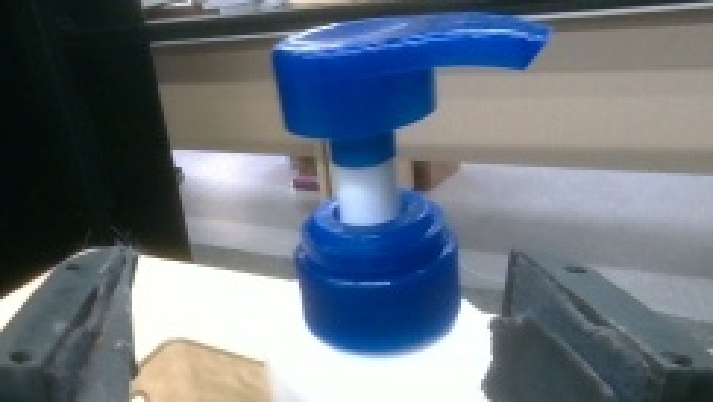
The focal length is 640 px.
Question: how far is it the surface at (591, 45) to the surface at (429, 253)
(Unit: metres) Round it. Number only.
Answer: 1.5

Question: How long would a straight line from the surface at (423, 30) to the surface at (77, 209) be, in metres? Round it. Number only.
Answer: 1.6

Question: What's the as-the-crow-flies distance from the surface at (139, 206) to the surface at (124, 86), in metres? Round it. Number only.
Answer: 0.3

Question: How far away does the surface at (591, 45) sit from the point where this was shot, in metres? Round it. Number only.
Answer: 1.5

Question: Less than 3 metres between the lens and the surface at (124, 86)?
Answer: yes

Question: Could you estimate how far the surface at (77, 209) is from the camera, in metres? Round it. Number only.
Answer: 1.5

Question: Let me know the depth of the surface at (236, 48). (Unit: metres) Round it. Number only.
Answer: 1.9

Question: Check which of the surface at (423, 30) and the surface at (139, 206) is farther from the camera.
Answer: surface at (139, 206)

